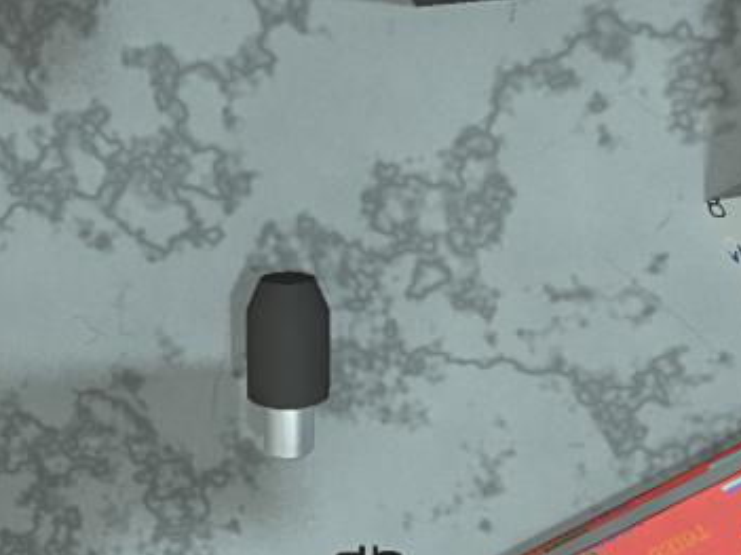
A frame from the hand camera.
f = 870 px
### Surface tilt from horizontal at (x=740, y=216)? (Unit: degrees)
62 deg

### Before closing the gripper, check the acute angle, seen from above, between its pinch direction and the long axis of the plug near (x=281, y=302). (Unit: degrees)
89 deg

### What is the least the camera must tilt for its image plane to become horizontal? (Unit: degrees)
14 deg

